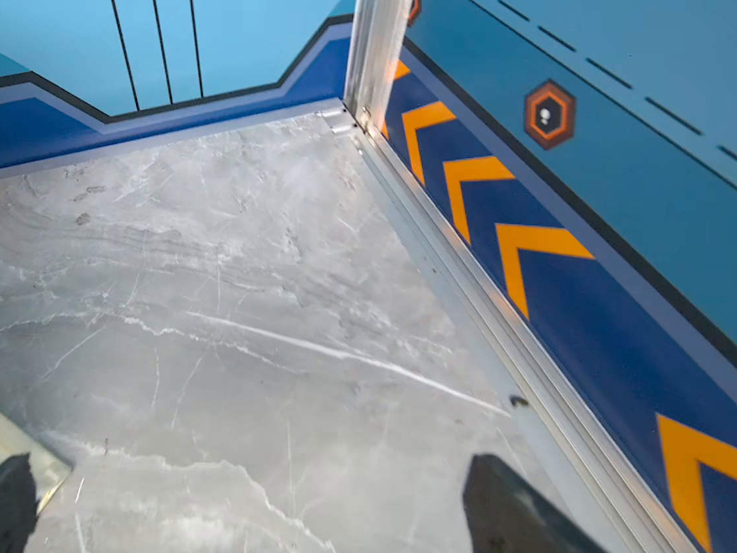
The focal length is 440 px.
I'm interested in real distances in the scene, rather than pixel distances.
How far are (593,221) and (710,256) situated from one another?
6.7cm

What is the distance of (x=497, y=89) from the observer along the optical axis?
390mm

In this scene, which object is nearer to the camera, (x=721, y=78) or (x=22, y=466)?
(x=22, y=466)

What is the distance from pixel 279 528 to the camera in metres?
0.265

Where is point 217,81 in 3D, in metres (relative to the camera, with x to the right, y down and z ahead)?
(-0.166, -0.201, 0.449)

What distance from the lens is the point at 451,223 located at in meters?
0.491

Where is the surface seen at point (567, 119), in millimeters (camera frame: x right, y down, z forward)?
(132, -104, 347)

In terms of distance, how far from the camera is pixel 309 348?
0.330m

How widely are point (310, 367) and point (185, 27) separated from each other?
0.327 meters

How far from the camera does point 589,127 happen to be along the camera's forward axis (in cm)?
33.5

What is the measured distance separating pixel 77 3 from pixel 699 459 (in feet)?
1.820

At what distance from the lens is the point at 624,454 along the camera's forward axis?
392 millimetres

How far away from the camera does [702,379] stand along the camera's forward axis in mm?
329

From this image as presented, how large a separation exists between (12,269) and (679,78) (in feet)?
1.539

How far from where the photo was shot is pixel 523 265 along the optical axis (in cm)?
42.3

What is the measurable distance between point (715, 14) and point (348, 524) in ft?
1.029

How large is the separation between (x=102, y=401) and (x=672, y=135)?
37.9 centimetres

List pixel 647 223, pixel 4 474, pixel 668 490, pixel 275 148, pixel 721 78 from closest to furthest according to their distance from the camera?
pixel 4 474 → pixel 721 78 → pixel 647 223 → pixel 668 490 → pixel 275 148

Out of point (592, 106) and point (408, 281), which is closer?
point (592, 106)

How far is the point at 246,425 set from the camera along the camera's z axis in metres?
0.290

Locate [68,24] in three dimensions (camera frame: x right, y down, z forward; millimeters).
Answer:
(-270, -215, 331)

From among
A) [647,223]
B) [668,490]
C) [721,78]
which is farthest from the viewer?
[668,490]

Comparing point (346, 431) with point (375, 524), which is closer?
point (375, 524)
